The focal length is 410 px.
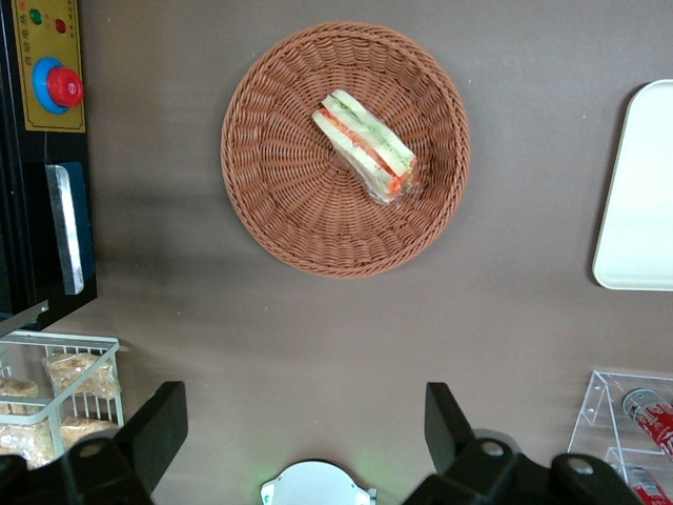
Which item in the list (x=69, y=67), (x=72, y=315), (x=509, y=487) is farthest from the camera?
(x=72, y=315)

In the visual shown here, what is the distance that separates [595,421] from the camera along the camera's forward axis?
63.5 cm

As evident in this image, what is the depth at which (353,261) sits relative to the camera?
20.85 inches

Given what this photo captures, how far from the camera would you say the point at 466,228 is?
55.3cm

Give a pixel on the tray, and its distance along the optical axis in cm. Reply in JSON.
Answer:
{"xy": [640, 201], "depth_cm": 52.4}

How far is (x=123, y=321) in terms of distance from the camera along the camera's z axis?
24.73 inches

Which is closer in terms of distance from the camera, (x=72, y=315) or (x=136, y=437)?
(x=136, y=437)

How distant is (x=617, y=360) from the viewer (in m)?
0.60

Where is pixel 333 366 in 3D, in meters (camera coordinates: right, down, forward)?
(-0.009, 0.168, 0.633)

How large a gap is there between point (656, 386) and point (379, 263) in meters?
0.47

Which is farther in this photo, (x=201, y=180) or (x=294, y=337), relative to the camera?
(x=294, y=337)

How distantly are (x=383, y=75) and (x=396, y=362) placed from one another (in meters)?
0.40

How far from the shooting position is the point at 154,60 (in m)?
0.51

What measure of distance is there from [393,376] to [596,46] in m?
0.51

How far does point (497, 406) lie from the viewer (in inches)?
25.14

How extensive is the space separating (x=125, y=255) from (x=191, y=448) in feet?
1.16

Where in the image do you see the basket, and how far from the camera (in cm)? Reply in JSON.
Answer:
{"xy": [284, 168], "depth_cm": 52.7}

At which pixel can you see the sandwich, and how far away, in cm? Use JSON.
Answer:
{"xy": [368, 145], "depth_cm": 42.9}

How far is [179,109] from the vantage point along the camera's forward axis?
1.723 feet

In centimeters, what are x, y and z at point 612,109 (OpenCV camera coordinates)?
(33.4, -18.1, 49.6)
